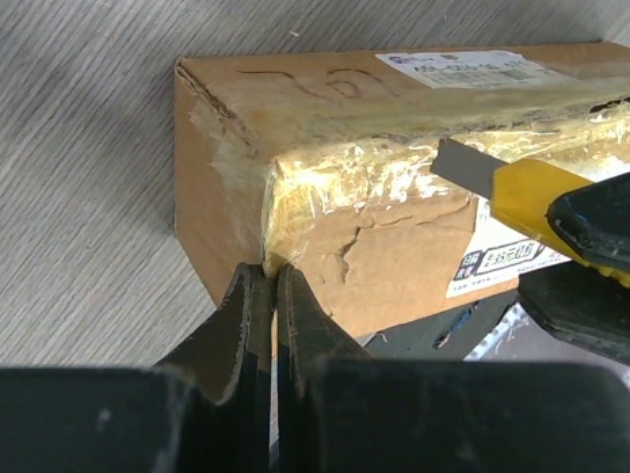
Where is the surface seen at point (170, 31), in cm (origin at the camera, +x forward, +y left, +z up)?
(16.0, 4.5, 6.4)

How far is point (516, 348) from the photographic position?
17.06 inches

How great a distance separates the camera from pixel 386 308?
17.2cm

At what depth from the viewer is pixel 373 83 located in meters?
0.168

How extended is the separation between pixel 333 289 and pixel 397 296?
27 millimetres

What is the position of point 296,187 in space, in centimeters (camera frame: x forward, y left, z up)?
(12.4, 0.5, 1.1)

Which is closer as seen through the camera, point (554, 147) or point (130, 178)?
point (554, 147)

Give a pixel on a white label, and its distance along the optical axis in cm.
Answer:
(465,67), 19.7 cm

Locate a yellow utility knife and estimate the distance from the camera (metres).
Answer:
(519, 194), 0.117 metres

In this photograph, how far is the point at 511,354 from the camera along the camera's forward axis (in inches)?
17.15

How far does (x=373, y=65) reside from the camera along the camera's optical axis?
0.186 meters

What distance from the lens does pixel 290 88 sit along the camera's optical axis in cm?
15.6

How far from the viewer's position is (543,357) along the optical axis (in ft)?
1.557

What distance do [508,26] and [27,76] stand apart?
7.70 inches

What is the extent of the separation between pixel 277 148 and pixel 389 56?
0.098m

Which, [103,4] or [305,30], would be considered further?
[305,30]

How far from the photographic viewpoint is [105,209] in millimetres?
183

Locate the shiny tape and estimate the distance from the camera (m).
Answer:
(390, 172), 0.137 m

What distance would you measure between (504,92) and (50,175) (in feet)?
0.493
